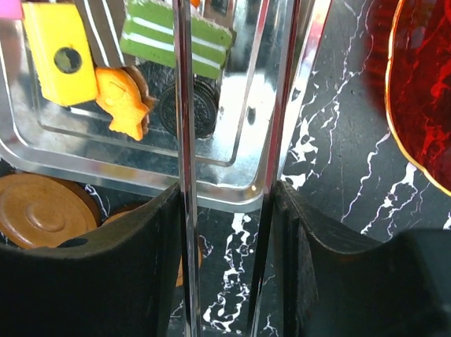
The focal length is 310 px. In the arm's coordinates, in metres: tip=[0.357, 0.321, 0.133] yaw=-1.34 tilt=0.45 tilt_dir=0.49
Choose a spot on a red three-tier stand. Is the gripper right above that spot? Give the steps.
Red three-tier stand: pixel (442, 93)
Going straight down, the gripper lands at: (249, 111)
Error right in the image: about 0.147 m
Error up in the image: about 0.021 m
Image right, in the arm's axes = (cos(yaw), sin(yaw)) = (cos(-1.34), sin(-1.34)) = (0.229, -0.973)
Image up, in the arm's axes = (-sin(yaw), cos(yaw)) = (0.973, 0.229)
Move = error right * image right + error up * image up = 0.147 * (0.229, -0.973) + 0.021 * (0.973, 0.229) = (0.054, -0.138) m
Goal = tip + move = (0.357, 0.321) + (0.054, -0.138) = (0.411, 0.183) m
Length of the move = sqrt(0.054^2 + (-0.138)^2) = 0.148 m
Lined up (within 0.02 m)? 0.148 >= 0.02, so no
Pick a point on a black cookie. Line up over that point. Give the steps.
Black cookie: pixel (205, 108)
Going straight down, the gripper lands at: (249, 111)
Error right in the image: about -0.032 m
Error up in the image: about 0.007 m
Image right, in the arm's axes = (cos(yaw), sin(yaw)) = (cos(-1.34), sin(-1.34)) = (0.229, -0.973)
Image up, in the arm's axes = (-sin(yaw), cos(yaw)) = (0.973, 0.229)
Move = error right * image right + error up * image up = -0.032 * (0.229, -0.973) + 0.007 * (0.973, 0.229) = (-0.001, 0.033) m
Goal = tip + move = (0.357, 0.321) + (-0.001, 0.033) = (0.356, 0.354) m
Length of the move = sqrt((-0.001)^2 + 0.033^2) = 0.033 m
Lined up before moving (within 0.02 m)? 0.033 >= 0.02, so no
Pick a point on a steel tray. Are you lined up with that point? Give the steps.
Steel tray: pixel (253, 188)
Going straight down, the gripper lands at: (249, 111)
Error right in the image: about 0.005 m
Error up in the image: about -0.072 m
Image right, in the arm's axes = (cos(yaw), sin(yaw)) = (cos(-1.34), sin(-1.34)) = (0.229, -0.973)
Image up, in the arm's axes = (-sin(yaw), cos(yaw)) = (0.973, 0.229)
Move = error right * image right + error up * image up = 0.005 * (0.229, -0.973) + (-0.072) * (0.973, 0.229) = (-0.069, -0.021) m
Goal = tip + move = (0.357, 0.321) + (-0.069, -0.021) = (0.288, 0.300) m
Length of the move = sqrt((-0.069)^2 + (-0.021)^2) = 0.072 m
Lined up (within 0.02 m)? 0.072 >= 0.02, so no
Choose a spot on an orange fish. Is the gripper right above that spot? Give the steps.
Orange fish: pixel (123, 105)
Going straight down, the gripper lands at: (249, 111)
Error right in the image: about -0.095 m
Error up in the image: about 0.008 m
Image right, in the arm's axes = (cos(yaw), sin(yaw)) = (cos(-1.34), sin(-1.34)) = (0.229, -0.973)
Image up, in the arm's axes = (-sin(yaw), cos(yaw)) = (0.973, 0.229)
Move = error right * image right + error up * image up = -0.095 * (0.229, -0.973) + 0.008 * (0.973, 0.229) = (-0.014, 0.094) m
Goal = tip + move = (0.357, 0.321) + (-0.014, 0.094) = (0.343, 0.415) m
Length of the move = sqrt((-0.014)^2 + 0.094^2) = 0.095 m
Lined up (within 0.02 m)? 0.095 >= 0.02, so no
